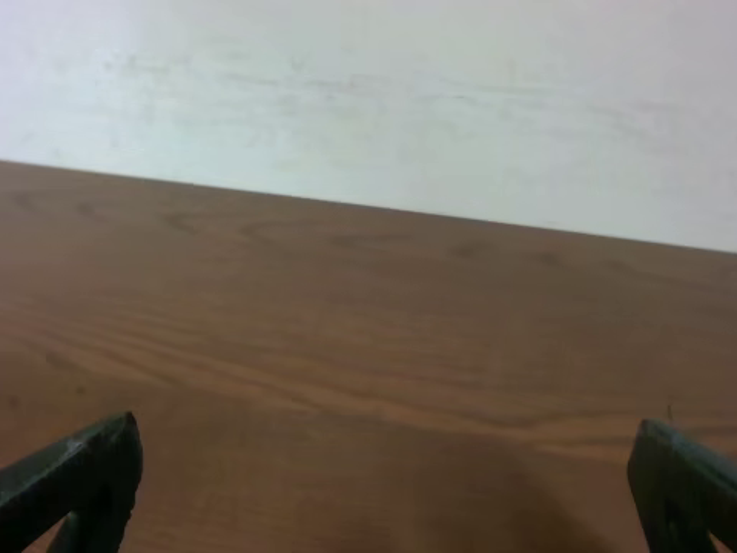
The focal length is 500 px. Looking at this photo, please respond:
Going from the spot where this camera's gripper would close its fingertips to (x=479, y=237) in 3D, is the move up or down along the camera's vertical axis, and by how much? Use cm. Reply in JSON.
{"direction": "up", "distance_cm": 7.9}

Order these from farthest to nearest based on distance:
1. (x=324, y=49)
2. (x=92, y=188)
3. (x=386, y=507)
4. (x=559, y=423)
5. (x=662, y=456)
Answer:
(x=92, y=188), (x=324, y=49), (x=559, y=423), (x=386, y=507), (x=662, y=456)

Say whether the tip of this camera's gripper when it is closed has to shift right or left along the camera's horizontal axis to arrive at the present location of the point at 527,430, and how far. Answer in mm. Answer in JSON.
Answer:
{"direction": "right", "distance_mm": 101}

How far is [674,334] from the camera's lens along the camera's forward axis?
422mm

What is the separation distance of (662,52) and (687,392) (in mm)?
318

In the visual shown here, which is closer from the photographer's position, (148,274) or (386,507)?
(386,507)

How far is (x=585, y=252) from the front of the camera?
1.778 feet

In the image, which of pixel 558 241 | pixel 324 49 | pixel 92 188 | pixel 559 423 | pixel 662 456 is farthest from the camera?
pixel 92 188

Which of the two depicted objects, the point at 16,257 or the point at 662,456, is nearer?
the point at 662,456

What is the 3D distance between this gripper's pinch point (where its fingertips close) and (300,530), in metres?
0.194

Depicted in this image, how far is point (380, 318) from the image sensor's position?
1.381ft

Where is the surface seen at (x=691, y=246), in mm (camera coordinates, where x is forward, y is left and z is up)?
(548, -366, 34)

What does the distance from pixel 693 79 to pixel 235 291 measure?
47.6 cm

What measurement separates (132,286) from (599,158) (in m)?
0.476

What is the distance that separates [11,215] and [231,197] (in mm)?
232

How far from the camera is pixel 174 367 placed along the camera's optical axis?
35.8 centimetres

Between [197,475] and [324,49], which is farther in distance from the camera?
[324,49]

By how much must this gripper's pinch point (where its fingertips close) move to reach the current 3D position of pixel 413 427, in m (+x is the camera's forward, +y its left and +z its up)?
(0.225, -0.026, -0.063)

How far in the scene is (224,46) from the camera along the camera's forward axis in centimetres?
54.7

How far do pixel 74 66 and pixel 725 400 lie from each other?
743 millimetres

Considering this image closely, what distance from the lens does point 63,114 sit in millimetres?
635

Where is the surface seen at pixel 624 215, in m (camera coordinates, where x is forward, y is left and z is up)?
(0.541, -0.284, 0.067)

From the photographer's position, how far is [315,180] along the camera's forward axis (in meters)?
0.598

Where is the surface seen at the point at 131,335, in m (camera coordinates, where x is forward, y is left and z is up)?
(0.386, 0.181, -0.045)

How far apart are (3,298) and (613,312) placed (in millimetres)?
525

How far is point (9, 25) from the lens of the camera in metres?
0.595

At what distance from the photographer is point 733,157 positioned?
492 mm
